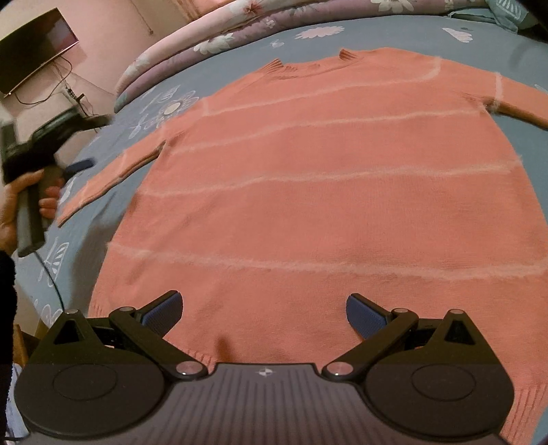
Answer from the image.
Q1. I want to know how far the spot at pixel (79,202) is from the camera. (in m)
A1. 0.471 m

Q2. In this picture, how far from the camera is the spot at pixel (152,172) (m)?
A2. 0.350 m

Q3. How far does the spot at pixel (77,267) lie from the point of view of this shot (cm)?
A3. 33.4 cm

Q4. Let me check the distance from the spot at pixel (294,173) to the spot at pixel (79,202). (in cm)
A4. 51.3 cm

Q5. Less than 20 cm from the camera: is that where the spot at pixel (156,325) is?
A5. yes

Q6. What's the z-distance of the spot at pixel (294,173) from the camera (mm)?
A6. 233 mm

